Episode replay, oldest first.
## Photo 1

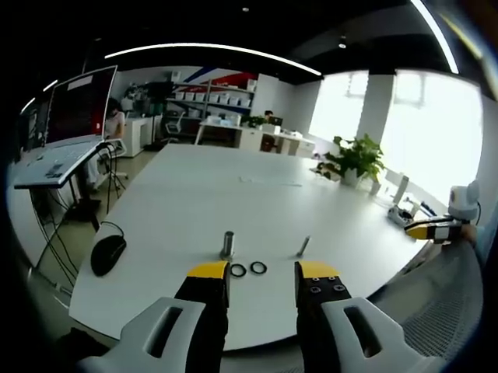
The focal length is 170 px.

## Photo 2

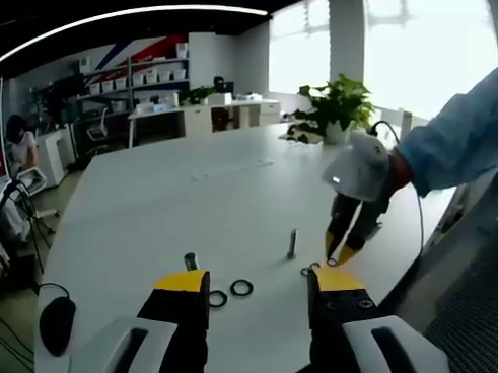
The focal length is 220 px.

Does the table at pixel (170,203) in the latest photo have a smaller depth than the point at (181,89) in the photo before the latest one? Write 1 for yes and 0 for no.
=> 1
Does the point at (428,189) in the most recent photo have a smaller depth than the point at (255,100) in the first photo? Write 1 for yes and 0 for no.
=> 1
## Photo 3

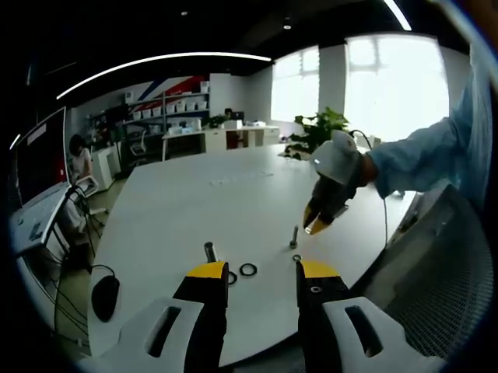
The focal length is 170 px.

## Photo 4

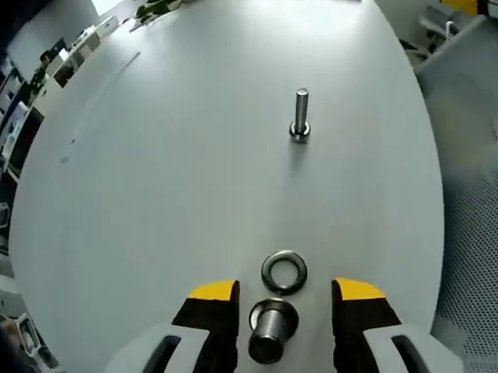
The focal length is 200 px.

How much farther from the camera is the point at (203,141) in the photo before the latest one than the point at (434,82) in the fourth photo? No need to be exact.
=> 2.9 m
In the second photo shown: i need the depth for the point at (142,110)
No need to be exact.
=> approximately 2.9 m
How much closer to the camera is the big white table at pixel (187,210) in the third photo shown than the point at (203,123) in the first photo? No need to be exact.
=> 2.4 m
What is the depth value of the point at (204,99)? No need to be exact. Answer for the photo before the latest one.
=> approximately 4.8 m
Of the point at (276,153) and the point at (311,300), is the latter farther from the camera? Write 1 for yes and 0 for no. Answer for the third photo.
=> 0
